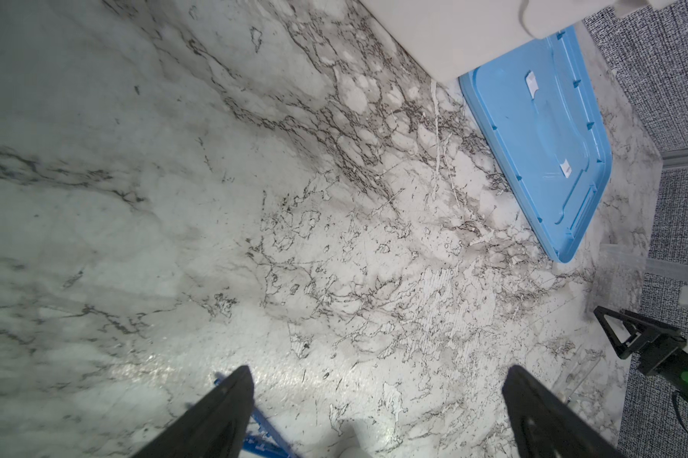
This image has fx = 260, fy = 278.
claw alignment to the blue lid ... Right: 254 millimetres / up: 43 millimetres.
gripper advance to level with the blue lid ... 335 millimetres.
